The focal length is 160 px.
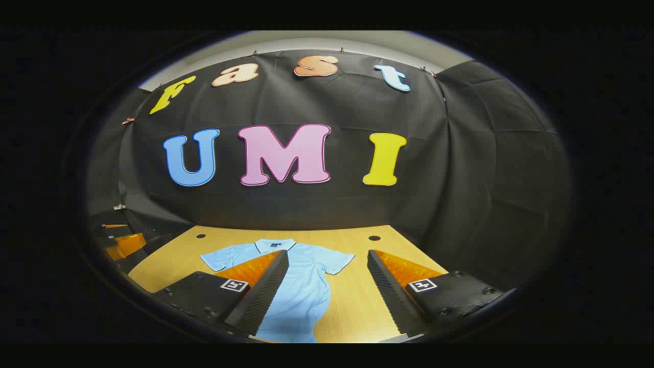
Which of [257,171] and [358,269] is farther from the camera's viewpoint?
[257,171]

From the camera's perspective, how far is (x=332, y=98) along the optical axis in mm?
510

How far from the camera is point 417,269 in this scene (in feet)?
0.30

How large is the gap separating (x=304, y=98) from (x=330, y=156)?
31.3cm

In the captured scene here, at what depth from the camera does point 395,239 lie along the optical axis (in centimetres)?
66.9

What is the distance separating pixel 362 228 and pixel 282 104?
2.591 ft

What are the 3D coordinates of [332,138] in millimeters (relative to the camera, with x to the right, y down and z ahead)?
(20, -263, 586)

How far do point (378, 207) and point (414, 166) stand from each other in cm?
30.4

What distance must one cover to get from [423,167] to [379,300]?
0.70m

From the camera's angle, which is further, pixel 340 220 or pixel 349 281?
pixel 340 220

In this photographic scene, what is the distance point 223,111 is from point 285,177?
485mm

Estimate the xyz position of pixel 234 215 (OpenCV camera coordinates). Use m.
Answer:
(-0.471, 0.113, 0.675)

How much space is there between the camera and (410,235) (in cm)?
82.5

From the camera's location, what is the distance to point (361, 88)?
49.8cm

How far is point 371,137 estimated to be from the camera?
0.60m

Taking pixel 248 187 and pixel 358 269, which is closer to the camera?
pixel 358 269

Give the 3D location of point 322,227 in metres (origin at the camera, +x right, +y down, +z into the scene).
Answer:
(-0.024, 0.176, 0.768)

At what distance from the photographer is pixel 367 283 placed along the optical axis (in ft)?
1.32

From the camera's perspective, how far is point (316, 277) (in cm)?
44.0

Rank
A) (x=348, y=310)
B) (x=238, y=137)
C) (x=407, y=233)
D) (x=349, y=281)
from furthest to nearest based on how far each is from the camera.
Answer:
(x=407, y=233), (x=238, y=137), (x=349, y=281), (x=348, y=310)

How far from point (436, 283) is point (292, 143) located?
62.7 centimetres

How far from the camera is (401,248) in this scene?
1.935ft

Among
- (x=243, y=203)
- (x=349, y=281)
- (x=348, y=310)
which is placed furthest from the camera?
(x=243, y=203)
